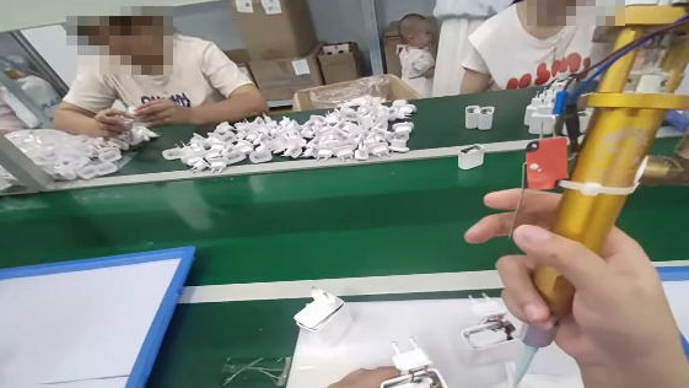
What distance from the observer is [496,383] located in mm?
336

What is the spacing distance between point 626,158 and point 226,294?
520mm

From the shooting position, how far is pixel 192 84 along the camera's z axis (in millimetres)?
1264

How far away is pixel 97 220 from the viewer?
1064 millimetres

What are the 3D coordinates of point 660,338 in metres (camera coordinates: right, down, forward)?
(0.144, 0.084, 0.156)

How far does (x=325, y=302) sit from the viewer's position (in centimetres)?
39.6

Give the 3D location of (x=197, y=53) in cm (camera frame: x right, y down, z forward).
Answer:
(-38.0, -46.8, 125.1)

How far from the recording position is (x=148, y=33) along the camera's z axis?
42.85 inches

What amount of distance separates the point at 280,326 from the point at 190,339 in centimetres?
12.5

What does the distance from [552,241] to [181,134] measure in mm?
1172

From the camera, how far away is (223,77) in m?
1.243

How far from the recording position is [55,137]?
47.18 inches

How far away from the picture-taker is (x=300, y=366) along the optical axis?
0.402 m

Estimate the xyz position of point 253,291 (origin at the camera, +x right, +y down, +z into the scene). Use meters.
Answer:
(-0.126, 0.176, 0.534)

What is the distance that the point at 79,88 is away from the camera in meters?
1.266
